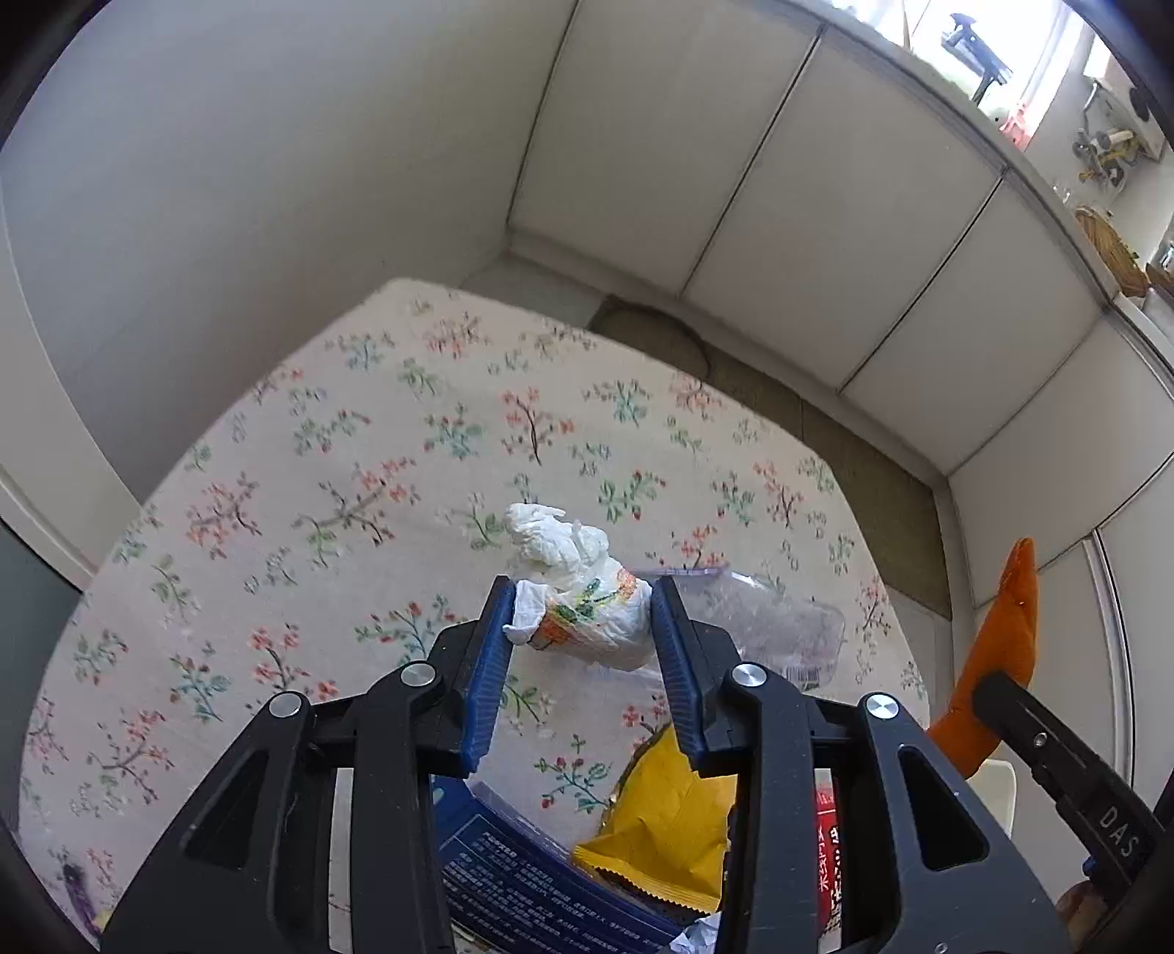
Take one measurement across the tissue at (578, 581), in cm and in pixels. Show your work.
Physical size ≈ 3.9 cm
Endpoints: (578, 521), (579, 658)
Size in pixels = √((579 - 578)² + (658 - 521)²) = 137 px
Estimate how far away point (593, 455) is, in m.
0.30
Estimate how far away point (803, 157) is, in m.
0.55
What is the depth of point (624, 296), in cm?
90.7
